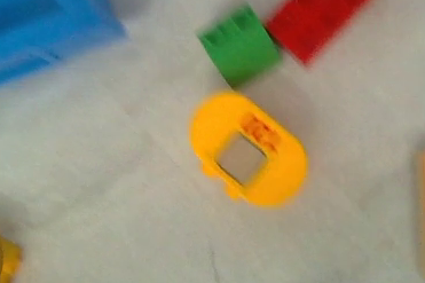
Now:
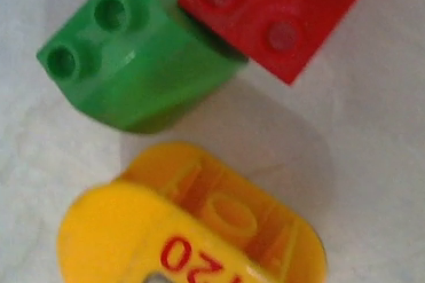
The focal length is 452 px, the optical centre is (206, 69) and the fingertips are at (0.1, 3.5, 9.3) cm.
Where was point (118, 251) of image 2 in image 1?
[220, 122]
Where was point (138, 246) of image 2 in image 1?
[230, 119]
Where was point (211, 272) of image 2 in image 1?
[264, 131]
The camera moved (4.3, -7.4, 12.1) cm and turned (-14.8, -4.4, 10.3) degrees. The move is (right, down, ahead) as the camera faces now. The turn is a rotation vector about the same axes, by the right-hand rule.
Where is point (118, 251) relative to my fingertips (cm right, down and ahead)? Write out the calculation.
Match in image 1: (220, 122)
Lens distortion: small
Without the rotation = (220, 122) rotated by (14.8, 4.4, -10.3) degrees = (254, -1)
Shift in y = -1 - 251 = -252 px
Pixels from centre = -1 - 69 = -70 px
Depth = (focal length * move down - pixels from centre * move ahead) / shift = (452 * (-7.4) - (-70) * 12.1) / (-252) = (-3344.8 - (-847)) / (-252) = -2497.8 / (-252) = 9.9 cm
Right of the camera = (x - centre x) * depth / focal length = (118 - 206) * 9.9 / 452 = -1.9 cm
Down from the camera = (y - centre y) * depth / focal length = (251 - 69) * 9.9 / 452 = 4.0 cm
Offset = (right, down, depth) - fingertips = (-1.9, 4.0, 9.9) - (0.1, 3.5, 9.3) = (-2.0, 0.5, 0.6) cm
Would closing now pinch that exact spot? maybe
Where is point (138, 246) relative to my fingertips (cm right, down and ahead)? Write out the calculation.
Match in image 1: (230, 119)
Lens distortion: small
Without the rotation = (230, 119) rotated by (14.8, 4.4, -10.3) degrees = (263, -6)
Shift in y = -6 - 246 = -252 px
Pixels from centre = -6 - 69 = -75 px
Depth = (focal length * move down - pixels from centre * move ahead) / shift = (452 * (-7.4) - (-75) * 12.1) / (-252) = (-3344.8 - (-907.5)) / (-252) = -2437.3 / (-252) = 9.7 cm
Right of the camera = (x - centre x) * depth / focal length = (138 - 206) * 9.7 / 452 = -1.5 cm
Down from the camera = (y - centre y) * depth / focal length = (246 - 69) * 9.7 / 452 = 3.8 cm
Offset = (right, down, depth) - fingertips = (-1.5, 3.8, 9.7) - (0.1, 3.5, 9.3) = (-1.6, 0.3, 0.4) cm
Would closing now pinch that exact spot? yes
